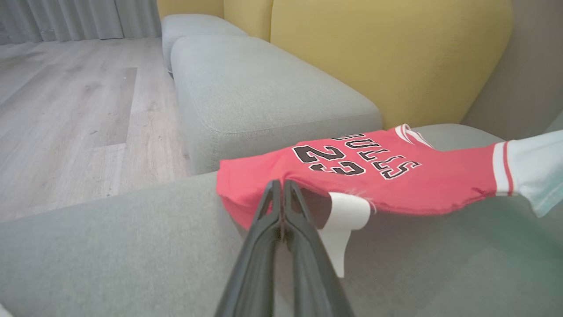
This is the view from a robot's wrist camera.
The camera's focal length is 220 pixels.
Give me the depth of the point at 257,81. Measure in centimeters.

65.4

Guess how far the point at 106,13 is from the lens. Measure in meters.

2.507

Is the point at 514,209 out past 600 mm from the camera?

no

